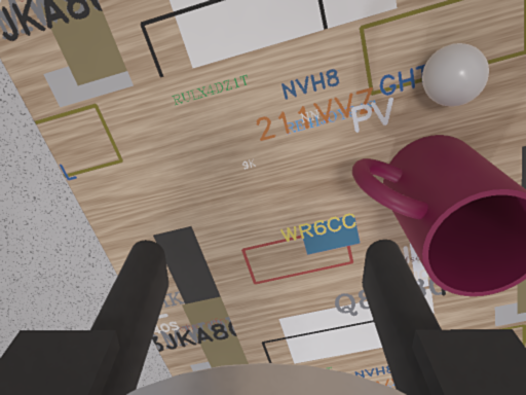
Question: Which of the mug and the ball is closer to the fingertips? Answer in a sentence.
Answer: Of the two candidates, the ball and the mug, the one nearest the TCP is the ball.

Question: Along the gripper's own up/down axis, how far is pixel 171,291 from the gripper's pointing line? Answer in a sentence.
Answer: According to the wrist camera, pixel 171,291 sits relative to the claw's center line at 14.4 centimeters down.

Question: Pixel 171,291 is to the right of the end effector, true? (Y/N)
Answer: N

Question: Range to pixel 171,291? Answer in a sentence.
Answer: The camera's distance to pixel 171,291 comes out to 33.6 centimeters.

